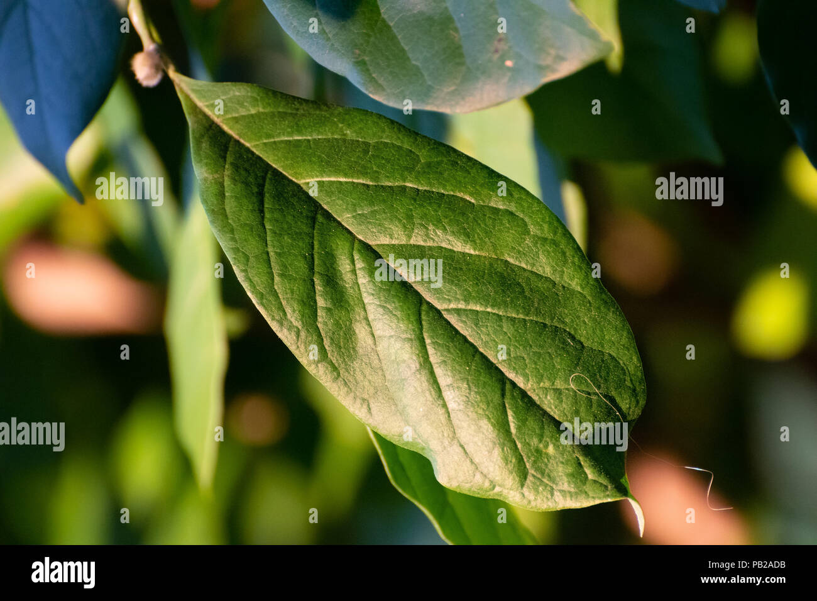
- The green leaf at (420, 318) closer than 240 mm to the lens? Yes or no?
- yes
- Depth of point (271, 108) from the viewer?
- ~160 mm
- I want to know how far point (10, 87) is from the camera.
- ~169 mm
